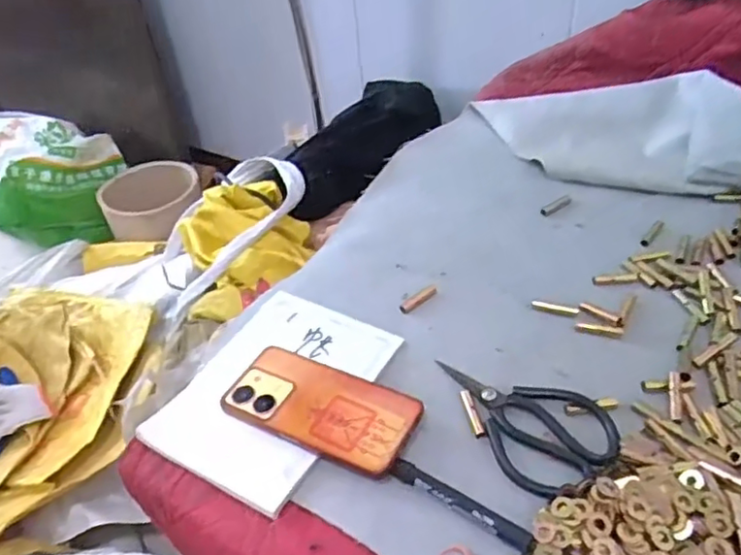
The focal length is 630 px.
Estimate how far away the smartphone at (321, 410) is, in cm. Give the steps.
Opposite edges: (243, 373), (405, 442)
Actual size across the view ≈ 15.2 cm
Size in the image = √((405 - 243)² + (442 - 373)²) = 176 px
Distance from the camera = focal length × actual size / size in the image = 630 × 15.2 / 176 = 54.4 cm
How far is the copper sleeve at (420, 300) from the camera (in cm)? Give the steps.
Opposite edges: (400, 310), (435, 286)
Actual size across the view ≈ 4.4 cm
Size in the image = √((435 - 400)² + (310 - 286)²) = 42 px
Distance from the camera = focal length × actual size / size in the image = 630 × 4.4 / 42 = 66.0 cm
